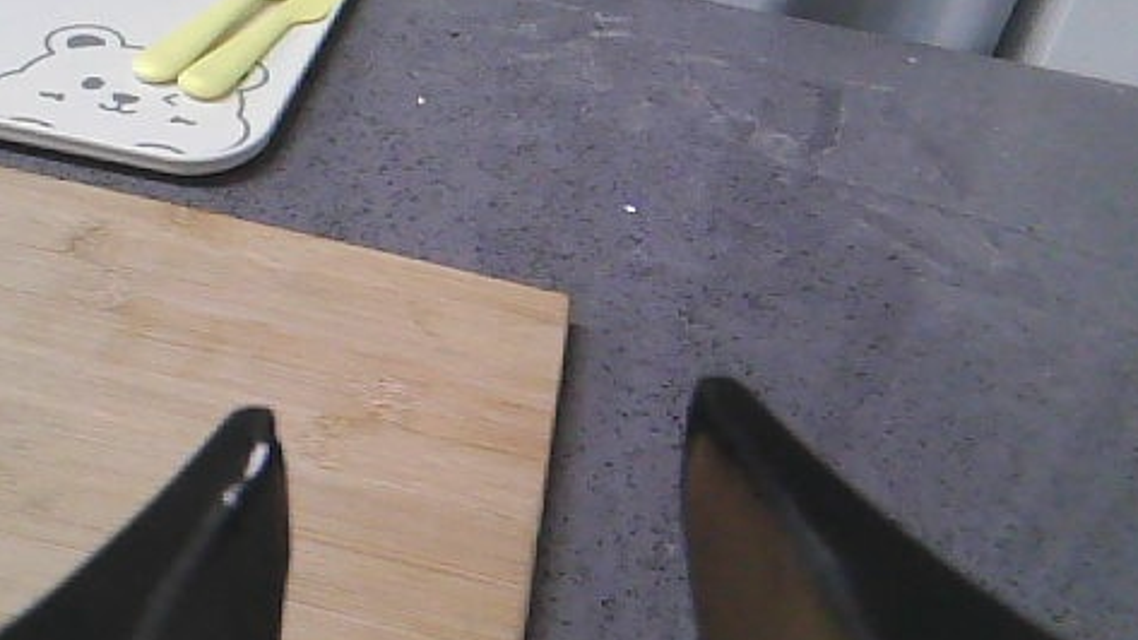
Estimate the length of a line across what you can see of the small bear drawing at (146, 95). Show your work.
Real size ≈ 10.5 cm
Opposite edges: (23, 65), (247, 121)
Size in the image = √((247 − 23)² + (121 − 65)²) = 231 px
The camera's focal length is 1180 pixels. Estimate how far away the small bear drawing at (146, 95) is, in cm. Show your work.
Depth = focal length × real size ÷ size in the image = 1180 × 10.5 ÷ 231 = 53.6 cm
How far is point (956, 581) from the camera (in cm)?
7.8
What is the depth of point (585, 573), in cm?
35.3
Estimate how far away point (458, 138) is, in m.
0.551
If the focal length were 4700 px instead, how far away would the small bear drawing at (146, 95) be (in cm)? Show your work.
Depth = focal length × real size ÷ size in the image = 4700 × 10.5 ÷ 231 = 213.6 cm
